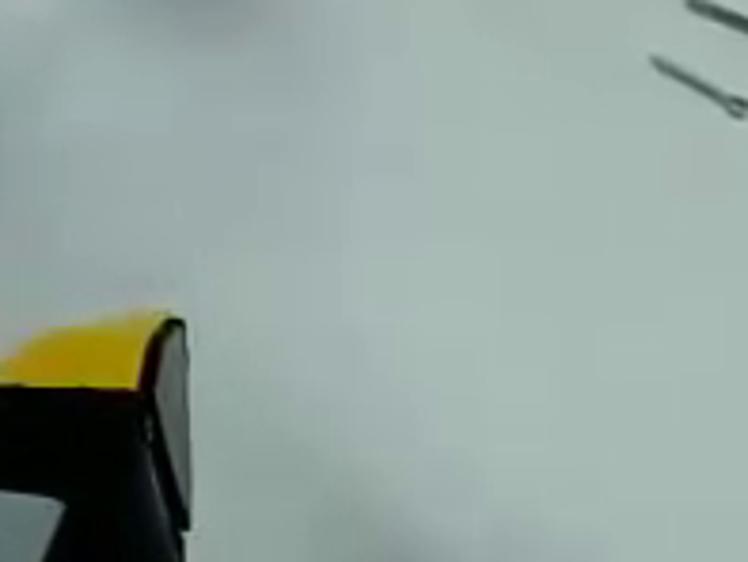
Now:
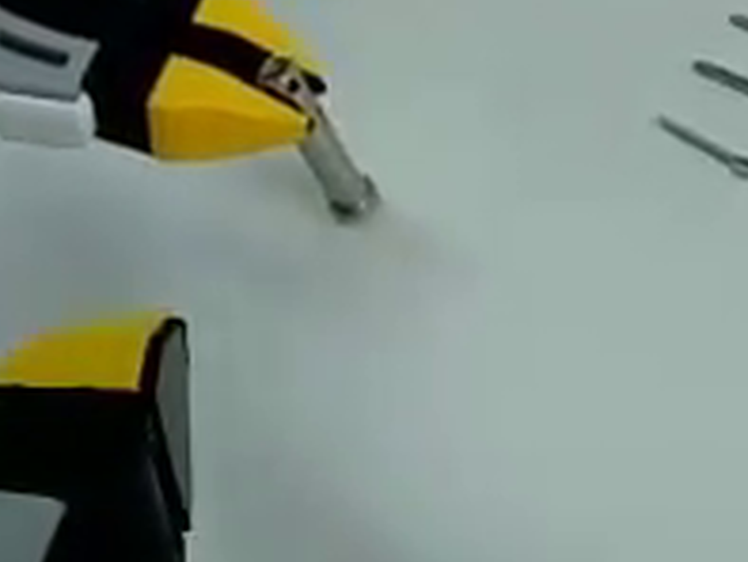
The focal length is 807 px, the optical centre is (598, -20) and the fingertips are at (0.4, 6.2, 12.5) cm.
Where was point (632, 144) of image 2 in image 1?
[624, 87]
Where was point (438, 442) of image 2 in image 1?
[427, 390]
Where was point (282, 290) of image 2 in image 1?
[273, 228]
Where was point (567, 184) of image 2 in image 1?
[557, 125]
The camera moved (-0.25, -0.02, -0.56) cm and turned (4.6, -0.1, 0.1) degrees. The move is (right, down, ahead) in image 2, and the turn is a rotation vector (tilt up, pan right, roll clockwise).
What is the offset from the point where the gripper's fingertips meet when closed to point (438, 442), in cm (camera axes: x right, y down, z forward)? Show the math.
In image 1: (427, 390)
Lens distortion: too large to triangulate
Depth by eye ≈ 18.7 cm
Right of the camera ≈ -4.3 cm
Down from the camera ≈ 12.3 cm
Offset = (right, down, depth) - fingertips = (-4.3, 12.3, 18.7) - (0.4, 6.2, 12.5) = (-4.7, 6.1, 6.2) cm
Between the fingers? no
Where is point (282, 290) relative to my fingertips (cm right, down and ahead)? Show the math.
In image 1: (273, 228)
Lens distortion: too large to triangulate
Depth by eye ≈ 23.5 cm
Right of the camera ≈ -10.3 cm
Down from the camera ≈ 10.1 cm
Offset = (right, down, depth) - fingertips = (-10.3, 10.1, 23.5) - (0.4, 6.2, 12.5) = (-10.7, 3.9, 11.0) cm
Between the fingers? no
